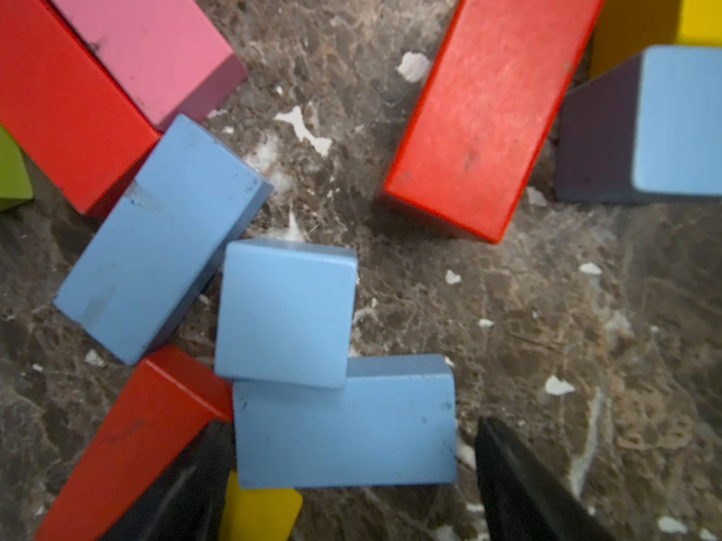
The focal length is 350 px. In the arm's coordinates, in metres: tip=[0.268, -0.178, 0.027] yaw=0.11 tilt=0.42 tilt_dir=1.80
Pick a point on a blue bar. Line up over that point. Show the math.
Blue bar: at (343, 451)
Going straight down, the gripper lands at: (348, 432)
Error right in the image: about -0.002 m
Error up in the image: about -0.005 m
Image right, in the arm's axes = (cos(yaw), sin(yaw)) = (cos(0.11), sin(0.11)) = (0.994, 0.110)
Image up, in the arm's axes = (-sin(yaw), cos(yaw)) = (-0.110, 0.994)
Move = error right * image right + error up * image up = -0.002 * (0.994, 0.110) + (-0.005) * (-0.110, 0.994) = (-0.001, -0.005) m
Goal = tip + move = (0.268, -0.178) + (-0.001, -0.005) = (0.267, -0.183) m
Distance to move = sqrt((-0.001)^2 + (-0.005)^2) = 0.005 m
Already lined up (within 0.02 m)? 0.005 < 0.02, so yes
